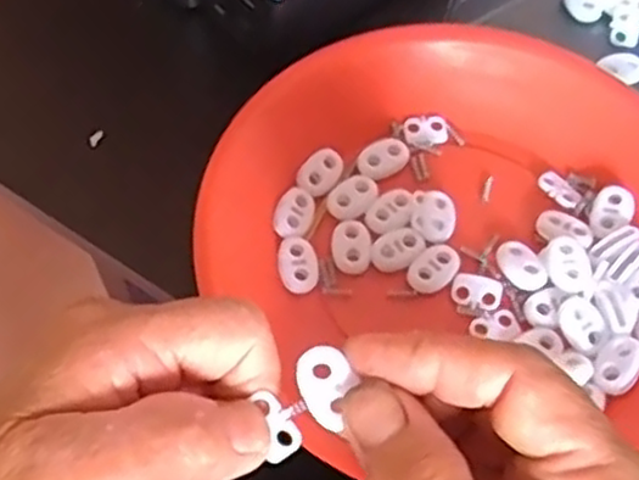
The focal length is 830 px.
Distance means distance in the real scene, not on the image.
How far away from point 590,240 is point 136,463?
210 mm

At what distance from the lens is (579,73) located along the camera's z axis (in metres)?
0.355

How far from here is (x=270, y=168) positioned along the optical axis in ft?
1.096

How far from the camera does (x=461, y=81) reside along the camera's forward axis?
357 mm

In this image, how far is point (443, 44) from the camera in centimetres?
35.3

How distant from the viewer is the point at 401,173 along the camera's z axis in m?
0.346

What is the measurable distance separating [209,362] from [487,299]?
142 millimetres

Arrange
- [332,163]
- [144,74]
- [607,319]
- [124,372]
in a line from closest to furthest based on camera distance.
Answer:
[124,372] < [607,319] < [332,163] < [144,74]

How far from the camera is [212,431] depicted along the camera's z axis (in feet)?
0.657

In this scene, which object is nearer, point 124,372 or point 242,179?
point 124,372

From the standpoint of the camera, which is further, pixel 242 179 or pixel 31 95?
pixel 31 95

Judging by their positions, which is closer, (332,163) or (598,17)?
(332,163)

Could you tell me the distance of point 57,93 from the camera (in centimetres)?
41.4

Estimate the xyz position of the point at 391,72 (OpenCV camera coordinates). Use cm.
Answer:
(3.0, -7.1, 35.2)

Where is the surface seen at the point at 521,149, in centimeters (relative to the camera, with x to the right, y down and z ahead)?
(8.6, -3.9, 35.7)

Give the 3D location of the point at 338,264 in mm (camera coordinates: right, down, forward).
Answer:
(8, 10, 324)

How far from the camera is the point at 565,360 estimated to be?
0.302m

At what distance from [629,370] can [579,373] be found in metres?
0.017

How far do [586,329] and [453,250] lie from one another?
5.7 centimetres

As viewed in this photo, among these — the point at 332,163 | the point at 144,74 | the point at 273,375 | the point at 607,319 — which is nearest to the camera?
the point at 273,375

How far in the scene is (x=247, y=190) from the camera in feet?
1.072

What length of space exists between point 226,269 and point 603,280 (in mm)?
141

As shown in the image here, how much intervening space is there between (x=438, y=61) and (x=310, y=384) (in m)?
0.185
